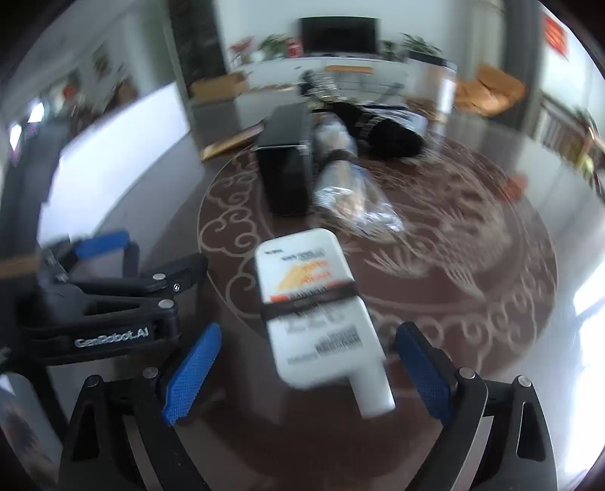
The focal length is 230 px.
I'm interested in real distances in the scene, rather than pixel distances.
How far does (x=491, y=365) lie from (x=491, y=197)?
0.493 feet

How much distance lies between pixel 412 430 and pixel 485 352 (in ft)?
0.17

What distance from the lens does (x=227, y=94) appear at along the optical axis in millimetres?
1961

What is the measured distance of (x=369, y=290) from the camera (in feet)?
0.37

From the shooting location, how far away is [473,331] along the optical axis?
0.303ft

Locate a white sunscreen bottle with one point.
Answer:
[314,302]

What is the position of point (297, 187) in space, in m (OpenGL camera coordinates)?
(-0.005, 0.042, -0.130)

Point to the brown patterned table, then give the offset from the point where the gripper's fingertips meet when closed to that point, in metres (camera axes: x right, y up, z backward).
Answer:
[473, 264], offset (0.100, 0.034, 0.014)

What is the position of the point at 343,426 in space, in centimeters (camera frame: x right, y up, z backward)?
(1.5, -6.7, -7.6)

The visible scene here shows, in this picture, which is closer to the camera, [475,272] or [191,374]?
[191,374]

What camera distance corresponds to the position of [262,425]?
78 mm

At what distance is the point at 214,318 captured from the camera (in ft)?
0.36

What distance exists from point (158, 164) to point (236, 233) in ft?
0.61

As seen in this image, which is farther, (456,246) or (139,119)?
(139,119)

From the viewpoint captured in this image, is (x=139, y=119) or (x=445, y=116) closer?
(x=139, y=119)

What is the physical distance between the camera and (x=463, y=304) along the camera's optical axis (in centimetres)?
10.2

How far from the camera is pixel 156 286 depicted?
0.08m

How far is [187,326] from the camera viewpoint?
107 mm
